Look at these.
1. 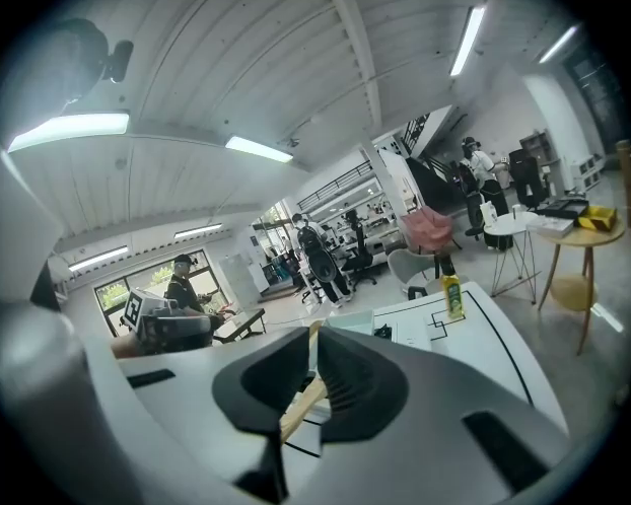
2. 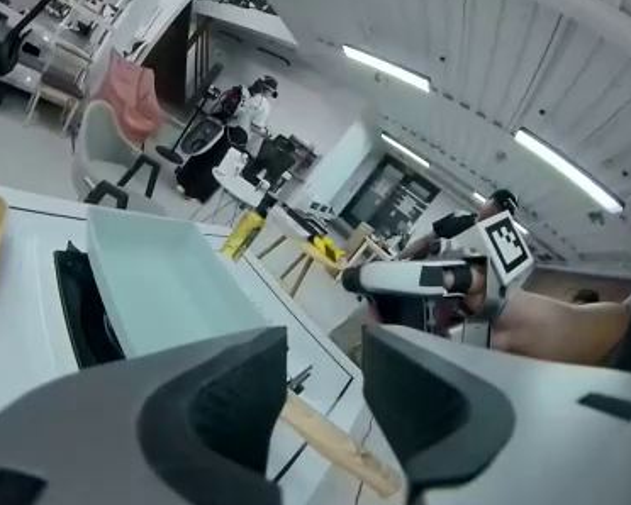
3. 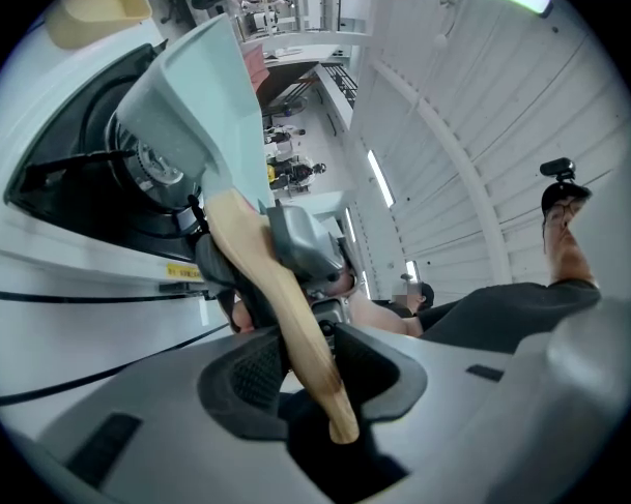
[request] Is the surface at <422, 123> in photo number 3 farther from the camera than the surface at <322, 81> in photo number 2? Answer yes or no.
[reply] no
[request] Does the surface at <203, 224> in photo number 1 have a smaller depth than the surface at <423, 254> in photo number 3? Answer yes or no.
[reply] no
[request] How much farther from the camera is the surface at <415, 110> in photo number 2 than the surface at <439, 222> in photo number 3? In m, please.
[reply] 1.69 m
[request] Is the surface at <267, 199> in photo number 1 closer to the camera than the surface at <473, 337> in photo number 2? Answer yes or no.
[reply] no
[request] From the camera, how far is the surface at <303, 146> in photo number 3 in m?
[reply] 4.30 m
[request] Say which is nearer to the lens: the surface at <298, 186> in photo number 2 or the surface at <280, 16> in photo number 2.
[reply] the surface at <280, 16> in photo number 2
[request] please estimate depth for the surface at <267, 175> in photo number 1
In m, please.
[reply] 3.11 m
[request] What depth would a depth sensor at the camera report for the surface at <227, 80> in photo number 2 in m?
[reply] 4.66 m
